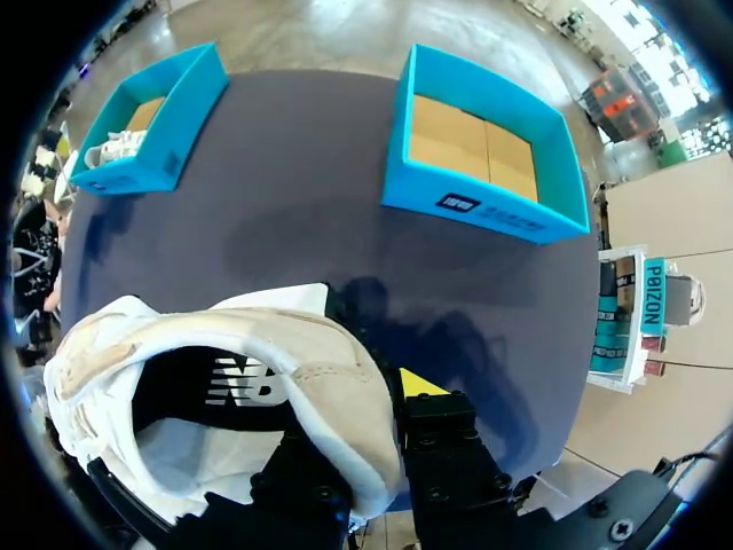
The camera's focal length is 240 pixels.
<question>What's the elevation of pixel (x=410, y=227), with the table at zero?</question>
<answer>0.000m</answer>
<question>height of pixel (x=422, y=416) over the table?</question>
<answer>0.297m</answer>
